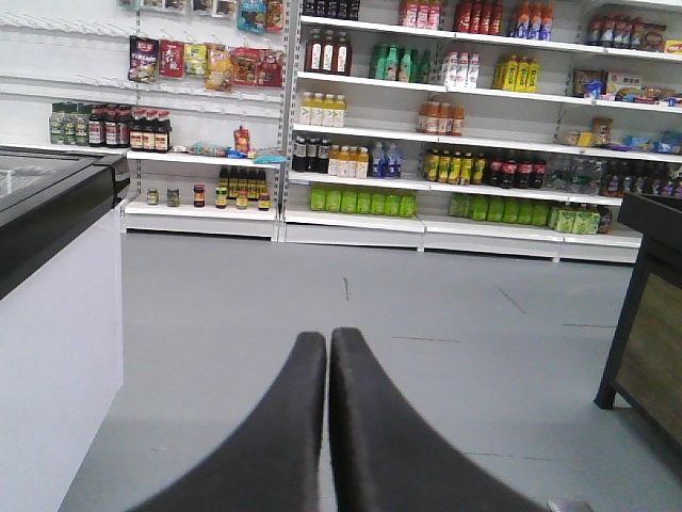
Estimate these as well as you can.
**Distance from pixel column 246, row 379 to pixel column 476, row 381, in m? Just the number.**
0.82

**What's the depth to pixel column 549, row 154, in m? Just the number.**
3.51

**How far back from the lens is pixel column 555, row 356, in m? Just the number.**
2.15

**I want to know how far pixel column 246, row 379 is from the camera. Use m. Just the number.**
1.76

